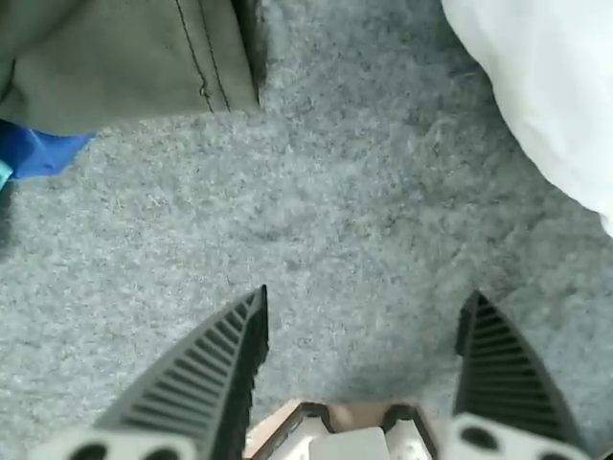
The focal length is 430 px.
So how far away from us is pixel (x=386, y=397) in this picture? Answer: about 0.238 metres
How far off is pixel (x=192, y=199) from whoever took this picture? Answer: about 0.169 metres
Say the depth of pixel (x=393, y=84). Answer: about 0.157 metres
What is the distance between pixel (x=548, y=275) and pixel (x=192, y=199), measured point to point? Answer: about 0.171 metres
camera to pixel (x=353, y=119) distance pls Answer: about 0.164 metres
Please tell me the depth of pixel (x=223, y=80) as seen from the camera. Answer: about 0.136 metres
